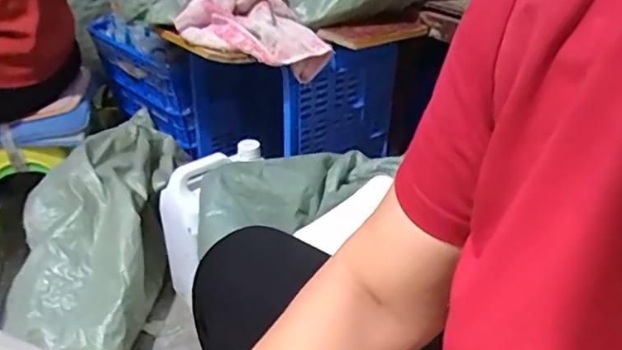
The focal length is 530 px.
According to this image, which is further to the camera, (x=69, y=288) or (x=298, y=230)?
(x=69, y=288)

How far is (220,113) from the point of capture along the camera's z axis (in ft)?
3.979

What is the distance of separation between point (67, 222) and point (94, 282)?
17.4cm

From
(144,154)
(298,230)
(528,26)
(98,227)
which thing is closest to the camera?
(528,26)

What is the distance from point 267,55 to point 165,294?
1.874ft

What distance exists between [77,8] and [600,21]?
2.305 meters

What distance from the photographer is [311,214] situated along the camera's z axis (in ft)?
2.789

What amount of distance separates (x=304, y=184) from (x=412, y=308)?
50.3 centimetres

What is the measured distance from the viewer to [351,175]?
87.4 centimetres

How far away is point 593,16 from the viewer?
0.214 meters

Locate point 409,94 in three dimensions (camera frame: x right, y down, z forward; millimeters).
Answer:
(204, -167, 1129)

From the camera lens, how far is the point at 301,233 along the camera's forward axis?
827 mm

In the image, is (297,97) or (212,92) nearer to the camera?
(297,97)

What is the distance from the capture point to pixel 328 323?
345 mm

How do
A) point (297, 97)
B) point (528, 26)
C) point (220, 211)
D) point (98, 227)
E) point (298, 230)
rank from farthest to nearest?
1. point (98, 227)
2. point (297, 97)
3. point (298, 230)
4. point (220, 211)
5. point (528, 26)

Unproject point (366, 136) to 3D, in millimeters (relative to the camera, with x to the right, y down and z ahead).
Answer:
(110, -78, 1084)

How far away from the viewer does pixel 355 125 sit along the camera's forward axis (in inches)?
41.32

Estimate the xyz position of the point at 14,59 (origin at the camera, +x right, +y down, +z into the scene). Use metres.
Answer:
(-0.649, -0.251, 1.150)

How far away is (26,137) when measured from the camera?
1.226 m

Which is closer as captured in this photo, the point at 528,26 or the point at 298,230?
the point at 528,26

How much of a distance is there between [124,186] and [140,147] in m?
0.221

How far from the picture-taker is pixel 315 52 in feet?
2.743

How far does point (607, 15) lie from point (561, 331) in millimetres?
121
